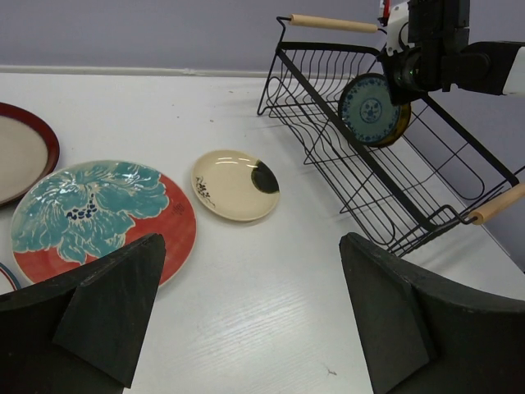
### Test item: indicate whether the cream plate located at x=234, y=184 is located left or right of the gripper. Reply in plain English.
Relative to my fingers, the cream plate located at x=234, y=184 is on my left.

### Tell me whether the jaws would still fall short of the red-rimmed beige plate located at x=20, y=152 once pushed 59 centimetres along their axis. Write 1 for yes and 0 for no.
0

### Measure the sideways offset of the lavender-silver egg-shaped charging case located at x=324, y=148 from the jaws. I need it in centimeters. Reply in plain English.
I'd need a view that shows the lavender-silver egg-shaped charging case, and this one doesn't.

